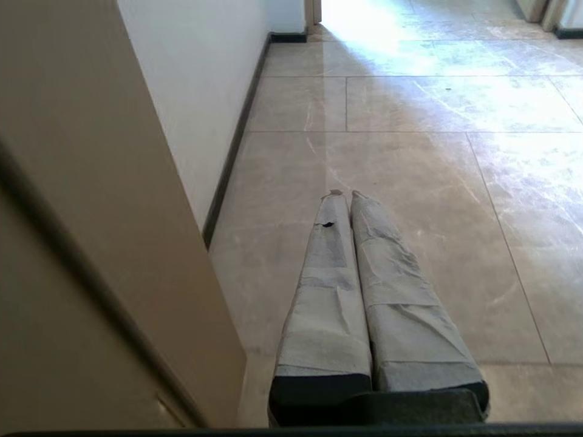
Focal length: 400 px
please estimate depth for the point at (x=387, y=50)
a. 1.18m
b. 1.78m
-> b
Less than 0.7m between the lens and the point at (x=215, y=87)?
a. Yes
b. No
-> b
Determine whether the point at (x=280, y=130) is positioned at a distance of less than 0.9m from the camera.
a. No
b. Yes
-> a
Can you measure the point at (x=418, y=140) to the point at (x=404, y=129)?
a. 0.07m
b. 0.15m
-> a
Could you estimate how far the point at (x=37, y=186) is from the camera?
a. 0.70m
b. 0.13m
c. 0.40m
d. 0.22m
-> d
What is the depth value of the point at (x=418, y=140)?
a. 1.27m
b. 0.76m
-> a
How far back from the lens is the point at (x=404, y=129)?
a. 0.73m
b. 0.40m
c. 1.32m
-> c
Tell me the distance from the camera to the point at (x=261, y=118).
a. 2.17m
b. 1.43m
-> b
